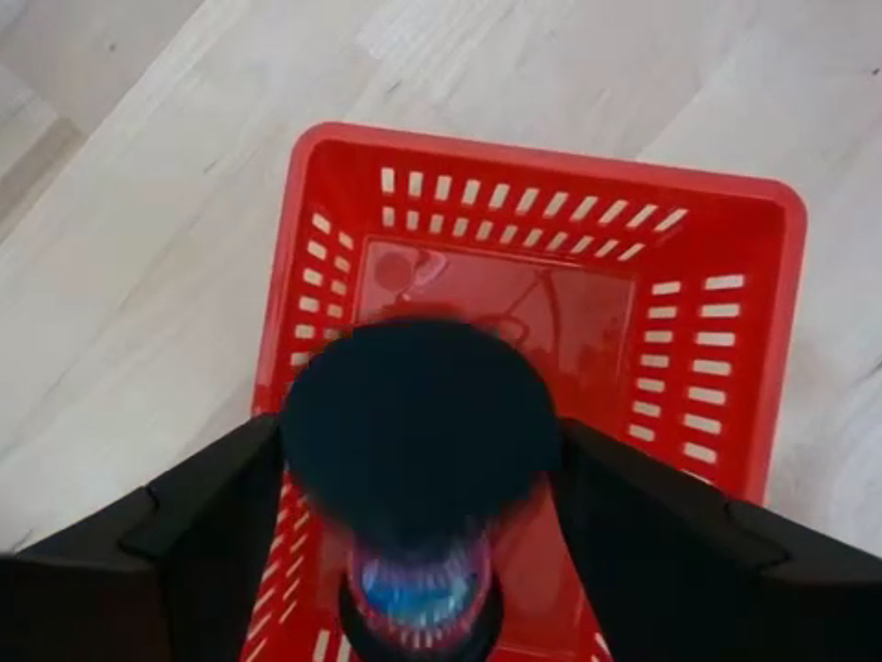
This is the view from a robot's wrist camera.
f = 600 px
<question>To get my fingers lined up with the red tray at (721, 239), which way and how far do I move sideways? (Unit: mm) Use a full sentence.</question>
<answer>The arm's lateral step to align the jaws with the red tray at (721, 239) is 78 mm to the right.</answer>
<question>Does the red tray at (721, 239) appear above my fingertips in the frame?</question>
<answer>Yes.</answer>
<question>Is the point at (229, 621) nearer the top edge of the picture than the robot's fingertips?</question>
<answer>No.</answer>
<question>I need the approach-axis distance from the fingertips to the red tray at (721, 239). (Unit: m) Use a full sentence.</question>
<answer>In the gripper's forward direction, the gap from the tips to the red tray at (721, 239) measures 0.046 m.</answer>
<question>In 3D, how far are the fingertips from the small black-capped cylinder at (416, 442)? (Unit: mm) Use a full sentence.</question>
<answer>The small black-capped cylinder at (416, 442) sits 18 mm from the gripper's fingertips.</answer>
